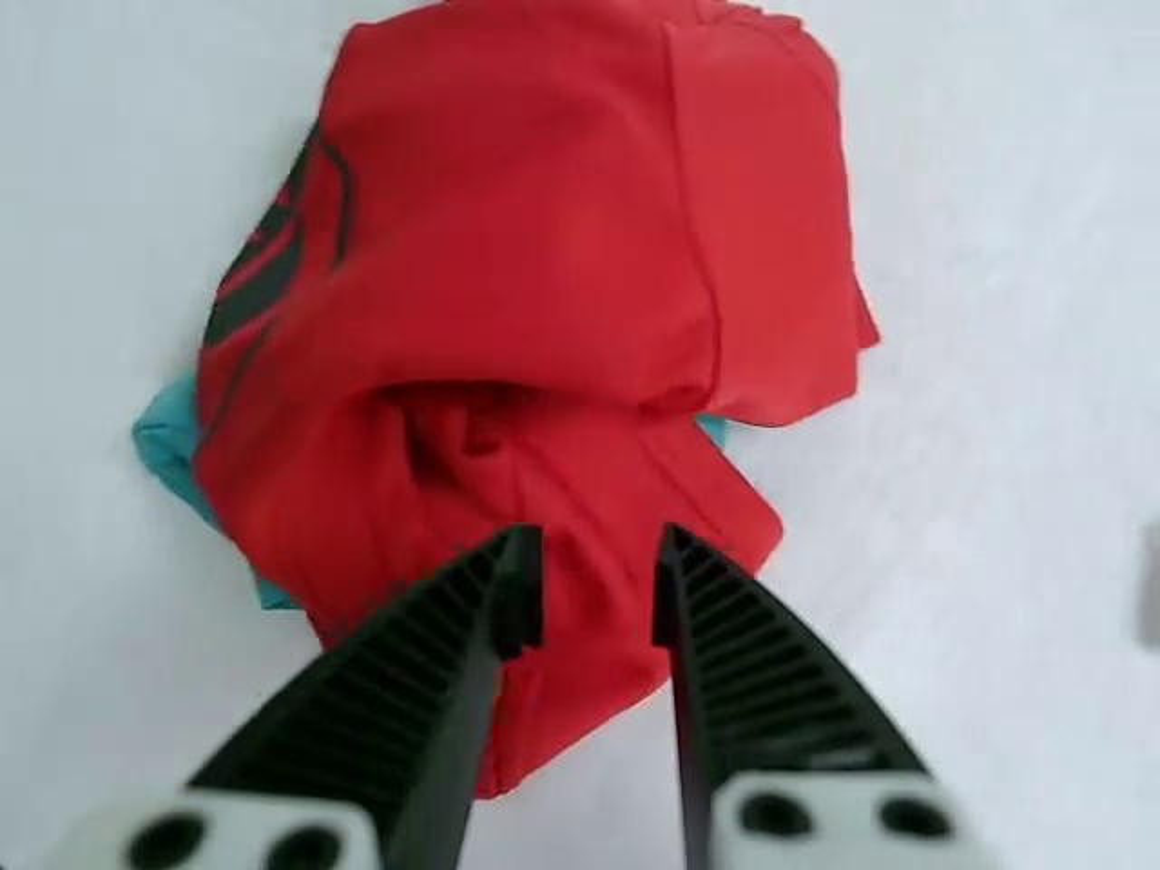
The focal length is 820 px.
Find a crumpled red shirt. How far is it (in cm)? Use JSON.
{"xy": [544, 307], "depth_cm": 17.1}
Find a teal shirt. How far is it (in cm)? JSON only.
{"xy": [162, 435], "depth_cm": 23.8}
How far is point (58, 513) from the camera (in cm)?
27.6
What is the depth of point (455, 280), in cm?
17.2
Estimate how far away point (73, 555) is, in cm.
27.3
